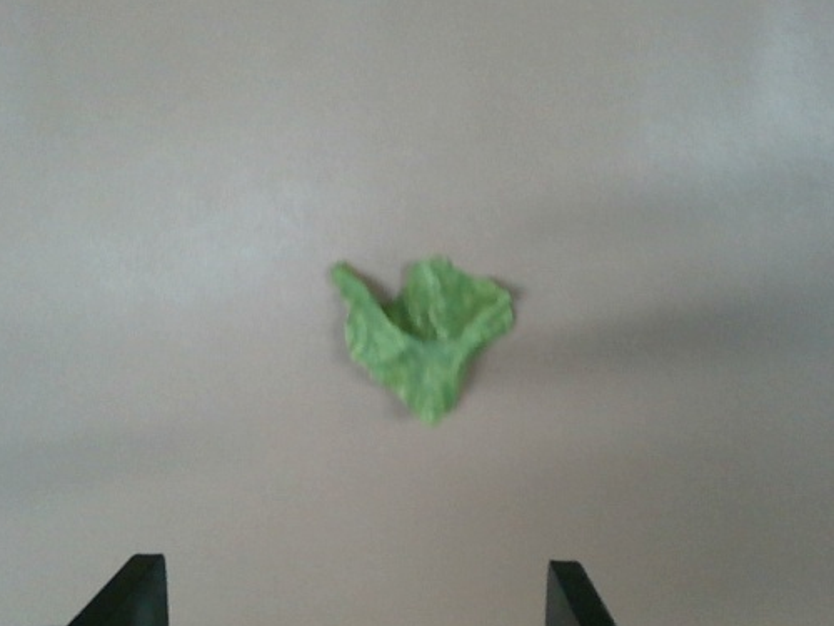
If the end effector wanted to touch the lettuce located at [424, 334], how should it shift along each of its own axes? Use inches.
1.1 right / 1.9 up / 10.6 forward
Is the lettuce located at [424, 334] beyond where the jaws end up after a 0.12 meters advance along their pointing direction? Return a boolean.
true
